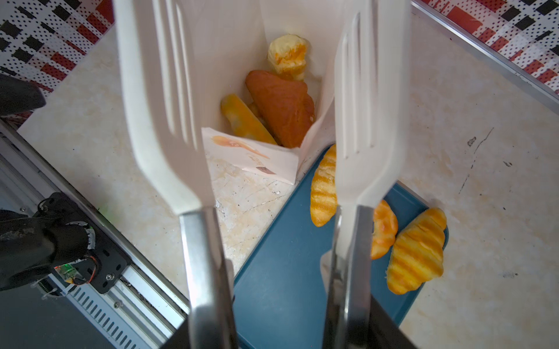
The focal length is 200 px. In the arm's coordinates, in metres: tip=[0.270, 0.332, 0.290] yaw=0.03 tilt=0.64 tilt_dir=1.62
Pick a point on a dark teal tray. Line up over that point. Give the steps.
Dark teal tray: at (280, 293)
Where the gripper would land: (282, 226)
Offset right in the picture ≈ -0.005 m
Offset up in the picture ≈ -0.110 m
Picture right, in the arm's axes = (cos(yaw), sin(yaw)) = (cos(0.03), sin(0.03)) = (1.000, 0.030)
Picture up, in the arm's axes = (-sin(yaw), cos(yaw)) = (-0.030, 1.000)
Move = offset right × picture right + offset up × picture up = -0.005 × (1.000, 0.030) + (-0.110) × (-0.030, 1.000) = (-0.002, -0.110) m
Goal = tip + move = (0.270, 0.332) + (-0.002, -0.110) = (0.268, 0.222) m
Distance to move = √((-0.002)² + (-0.110)²) = 0.110 m
Lined up before the move (within 0.02 m)? 0.110 ≥ 0.02, so no
